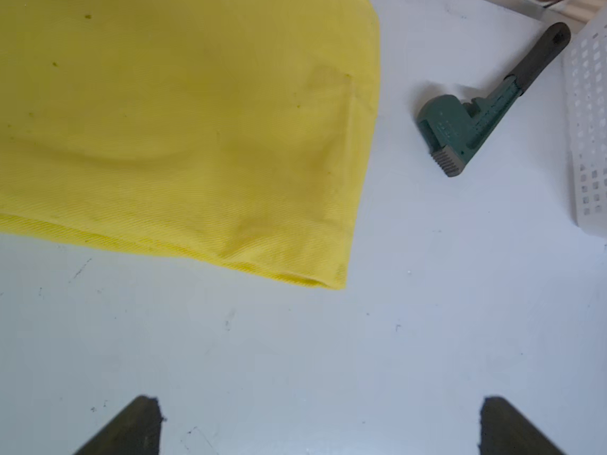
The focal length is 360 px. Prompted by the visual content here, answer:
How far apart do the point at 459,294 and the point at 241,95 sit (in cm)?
23.5

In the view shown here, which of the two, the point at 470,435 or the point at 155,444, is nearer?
the point at 155,444

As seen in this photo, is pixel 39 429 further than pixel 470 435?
No

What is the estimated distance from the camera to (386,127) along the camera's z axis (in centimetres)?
30.5

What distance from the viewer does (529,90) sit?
0.35m

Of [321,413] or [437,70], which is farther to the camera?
[437,70]

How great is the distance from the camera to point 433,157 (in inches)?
12.19

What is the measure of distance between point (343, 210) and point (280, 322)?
9.6 centimetres

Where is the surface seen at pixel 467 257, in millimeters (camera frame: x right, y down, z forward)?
(147, 24, 313)

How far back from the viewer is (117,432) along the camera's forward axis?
8.1cm

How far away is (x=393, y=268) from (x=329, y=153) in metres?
0.11

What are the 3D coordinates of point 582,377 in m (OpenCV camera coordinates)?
(0.268, 0.134, 0.333)

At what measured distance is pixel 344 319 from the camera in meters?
0.28

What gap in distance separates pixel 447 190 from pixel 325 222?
0.16 meters

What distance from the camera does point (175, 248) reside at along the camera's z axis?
0.22 metres

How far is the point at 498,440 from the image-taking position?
84mm

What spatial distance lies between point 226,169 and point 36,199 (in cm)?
9.8

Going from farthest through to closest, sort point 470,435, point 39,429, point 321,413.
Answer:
point 470,435 > point 321,413 > point 39,429

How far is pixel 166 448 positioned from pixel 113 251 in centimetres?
12.4

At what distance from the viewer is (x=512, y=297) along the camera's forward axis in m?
0.32

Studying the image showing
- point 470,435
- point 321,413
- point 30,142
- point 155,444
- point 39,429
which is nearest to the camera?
point 155,444

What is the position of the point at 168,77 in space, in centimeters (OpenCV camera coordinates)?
(-8.6, -9.1, 23.1)

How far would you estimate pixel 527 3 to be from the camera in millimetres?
372
